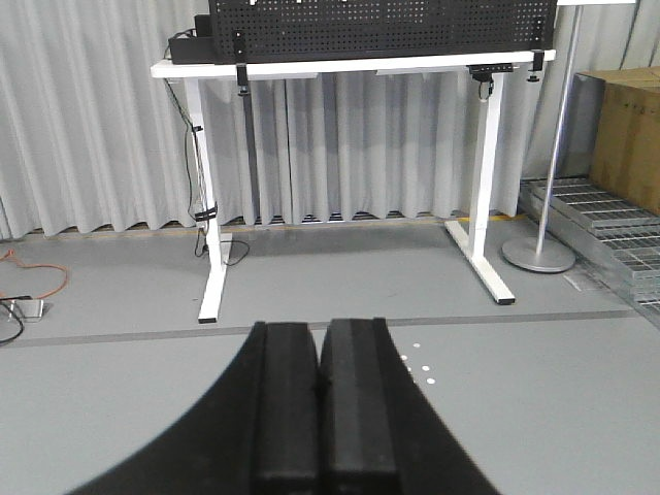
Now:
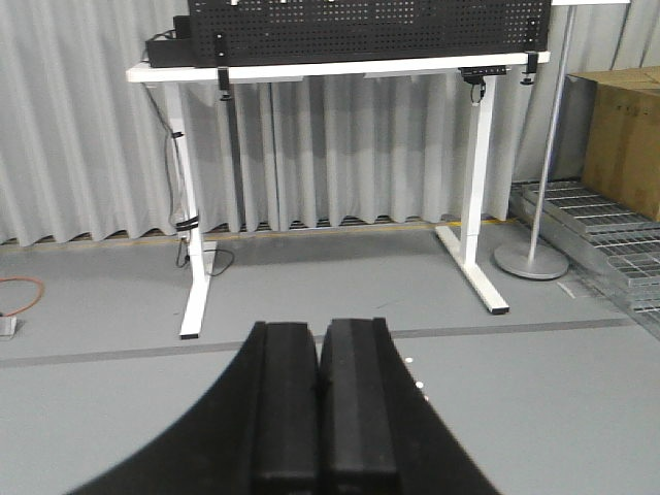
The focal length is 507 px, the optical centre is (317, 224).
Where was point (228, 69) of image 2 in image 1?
[246, 66]
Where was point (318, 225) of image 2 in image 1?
[330, 219]
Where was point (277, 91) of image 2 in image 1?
[292, 88]
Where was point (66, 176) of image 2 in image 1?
[90, 169]
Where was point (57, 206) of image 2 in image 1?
[80, 198]
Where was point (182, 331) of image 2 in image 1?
[200, 316]
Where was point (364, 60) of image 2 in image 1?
[376, 57]
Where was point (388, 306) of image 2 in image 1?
[397, 296]
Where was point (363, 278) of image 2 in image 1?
[373, 270]
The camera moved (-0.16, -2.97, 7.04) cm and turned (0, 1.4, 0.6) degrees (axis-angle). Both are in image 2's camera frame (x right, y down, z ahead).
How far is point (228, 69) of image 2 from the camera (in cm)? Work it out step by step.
Match in image 1: (246, 66)
Lens distortion: small
Without the rotation = (246, 66) rotated by (0, -1.4, -0.6) degrees = (232, 66)
Disparity in x = 232 - 228 = 4 px, too small to triangulate
Depth by eye ≈ 137.2 cm
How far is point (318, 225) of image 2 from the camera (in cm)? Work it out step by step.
Match in image 1: (330, 219)
Lens distortion: small
Without the rotation = (330, 219) rotated by (0, -1.4, -0.6) degrees = (318, 219)
Disparity in y = 219 - 225 = -6 px, too small to triangulate
Depth by eye ≈ 236.8 cm
